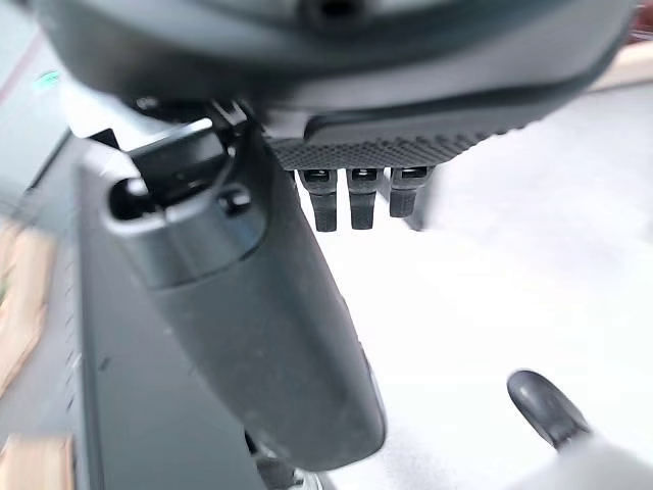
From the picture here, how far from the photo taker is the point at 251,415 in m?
0.079

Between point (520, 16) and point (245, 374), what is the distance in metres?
0.080

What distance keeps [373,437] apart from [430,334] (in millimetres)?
535

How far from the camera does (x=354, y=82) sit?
0.157 ft

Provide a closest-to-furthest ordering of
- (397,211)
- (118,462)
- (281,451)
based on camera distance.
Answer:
1. (281,451)
2. (397,211)
3. (118,462)

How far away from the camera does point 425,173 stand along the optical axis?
0.387ft

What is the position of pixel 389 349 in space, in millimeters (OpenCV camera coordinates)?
(130, 194, 623)

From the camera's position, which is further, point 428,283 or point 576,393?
point 428,283

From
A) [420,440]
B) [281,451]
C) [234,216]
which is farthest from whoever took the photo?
[420,440]

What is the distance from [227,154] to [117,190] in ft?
0.068

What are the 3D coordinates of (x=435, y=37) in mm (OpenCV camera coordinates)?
(15, -29, 42)

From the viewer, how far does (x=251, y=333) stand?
0.219ft

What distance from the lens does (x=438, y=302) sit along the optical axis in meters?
0.598

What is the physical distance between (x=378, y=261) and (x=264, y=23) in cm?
67.8

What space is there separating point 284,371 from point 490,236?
0.602 metres

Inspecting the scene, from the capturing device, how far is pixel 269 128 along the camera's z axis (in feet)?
0.198

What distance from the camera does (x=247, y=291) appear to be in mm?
61

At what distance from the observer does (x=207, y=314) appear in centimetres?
6.2

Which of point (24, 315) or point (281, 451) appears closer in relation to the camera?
point (281, 451)

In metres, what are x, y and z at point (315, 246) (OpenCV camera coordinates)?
(-0.002, -0.002, 0.073)

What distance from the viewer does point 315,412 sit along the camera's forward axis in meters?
0.083

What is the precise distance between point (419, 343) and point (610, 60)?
0.598 metres

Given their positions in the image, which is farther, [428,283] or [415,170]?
[428,283]
